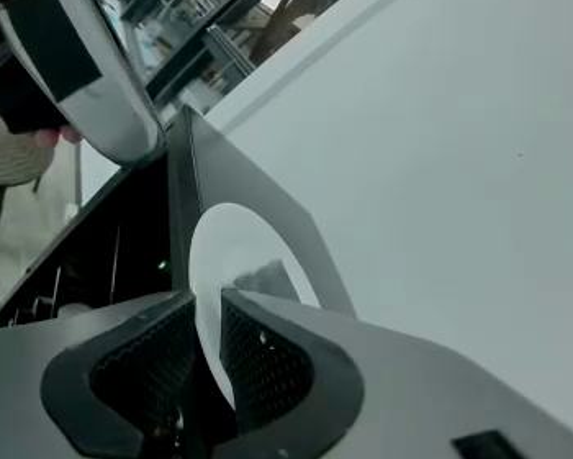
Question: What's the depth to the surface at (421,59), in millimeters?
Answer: 472 mm

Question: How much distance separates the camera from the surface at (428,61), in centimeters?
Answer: 46.7 cm

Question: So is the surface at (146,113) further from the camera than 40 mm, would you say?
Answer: yes

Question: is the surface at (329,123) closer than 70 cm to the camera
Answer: yes

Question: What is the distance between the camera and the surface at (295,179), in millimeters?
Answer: 566 mm

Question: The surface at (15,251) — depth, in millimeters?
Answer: 639 mm

